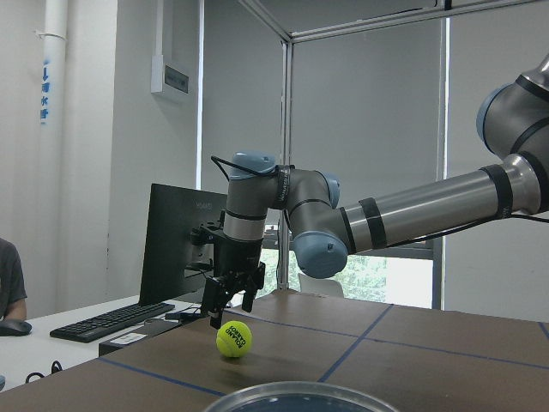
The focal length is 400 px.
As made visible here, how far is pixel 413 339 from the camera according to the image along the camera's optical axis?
910 millimetres

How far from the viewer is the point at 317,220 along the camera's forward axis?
0.580 metres

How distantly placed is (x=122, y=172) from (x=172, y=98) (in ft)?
2.247

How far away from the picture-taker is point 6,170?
8.156 ft

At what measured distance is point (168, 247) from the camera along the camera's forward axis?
1090 mm

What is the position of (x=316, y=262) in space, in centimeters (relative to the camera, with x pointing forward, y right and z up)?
(55.3, 5.9, -7.6)

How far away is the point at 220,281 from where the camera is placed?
694 mm

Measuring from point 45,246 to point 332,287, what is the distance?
1.706 m

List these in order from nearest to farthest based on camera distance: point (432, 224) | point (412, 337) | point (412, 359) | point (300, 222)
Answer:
point (432, 224)
point (300, 222)
point (412, 359)
point (412, 337)

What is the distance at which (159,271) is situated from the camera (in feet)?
3.476

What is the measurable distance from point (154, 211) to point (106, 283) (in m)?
1.503

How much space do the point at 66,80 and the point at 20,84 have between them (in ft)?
1.037

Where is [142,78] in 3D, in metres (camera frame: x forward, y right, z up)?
(2.550, -0.844, 0.827)

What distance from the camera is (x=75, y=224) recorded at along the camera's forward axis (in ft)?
7.855

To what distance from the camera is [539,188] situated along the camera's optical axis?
19.77 inches

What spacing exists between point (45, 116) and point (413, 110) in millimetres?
2229

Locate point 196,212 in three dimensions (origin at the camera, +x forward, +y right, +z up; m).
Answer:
(1.231, -0.240, -0.015)

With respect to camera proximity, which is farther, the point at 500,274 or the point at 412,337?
the point at 500,274

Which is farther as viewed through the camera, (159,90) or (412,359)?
(159,90)

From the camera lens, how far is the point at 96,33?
2398mm

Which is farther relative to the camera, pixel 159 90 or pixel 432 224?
pixel 159 90

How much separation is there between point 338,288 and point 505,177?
65.42 inches

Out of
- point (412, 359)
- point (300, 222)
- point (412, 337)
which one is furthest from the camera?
point (412, 337)
